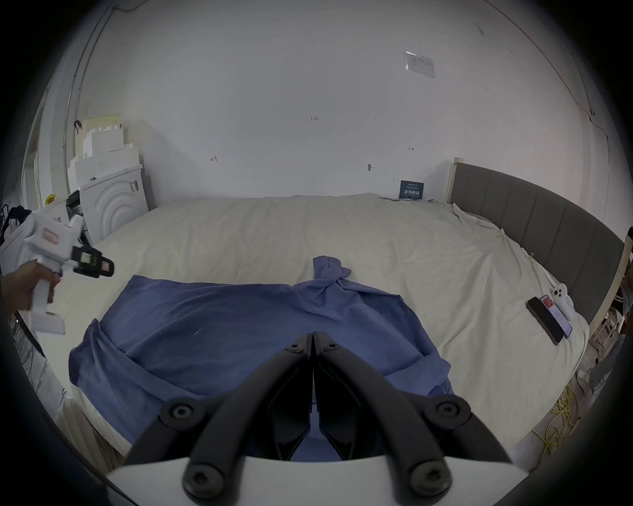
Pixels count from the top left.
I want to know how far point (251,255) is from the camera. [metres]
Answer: around 0.444 m
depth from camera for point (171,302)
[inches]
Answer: around 11.1 in
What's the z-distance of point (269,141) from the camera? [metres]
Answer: around 0.954 m
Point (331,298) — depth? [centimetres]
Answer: around 30.5 cm
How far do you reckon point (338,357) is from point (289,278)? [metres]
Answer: around 0.310 m
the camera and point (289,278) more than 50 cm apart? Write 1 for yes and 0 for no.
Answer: 0
